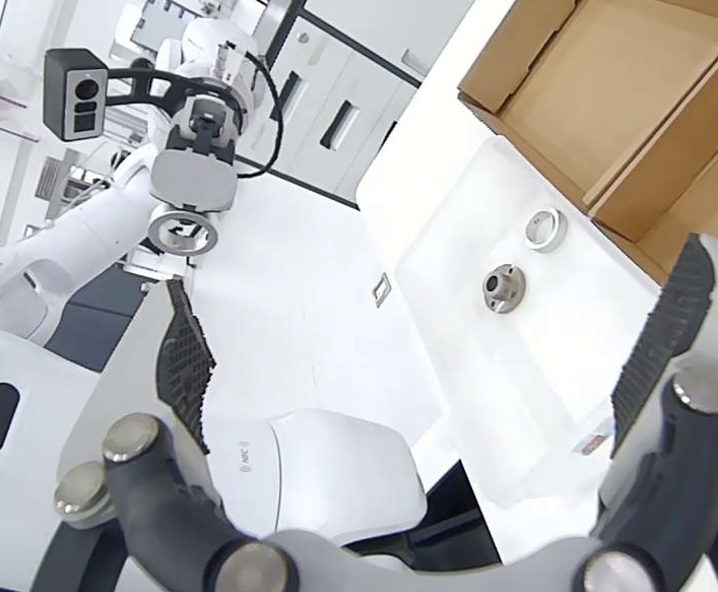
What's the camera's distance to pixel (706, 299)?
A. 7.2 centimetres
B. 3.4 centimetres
A
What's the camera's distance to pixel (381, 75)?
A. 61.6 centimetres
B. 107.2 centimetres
B
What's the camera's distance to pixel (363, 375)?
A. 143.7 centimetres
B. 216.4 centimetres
B
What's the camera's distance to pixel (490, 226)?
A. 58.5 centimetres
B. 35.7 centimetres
A
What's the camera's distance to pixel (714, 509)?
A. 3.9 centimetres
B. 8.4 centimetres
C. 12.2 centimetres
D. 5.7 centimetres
D
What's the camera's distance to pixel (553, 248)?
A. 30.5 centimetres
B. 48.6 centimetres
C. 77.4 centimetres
B
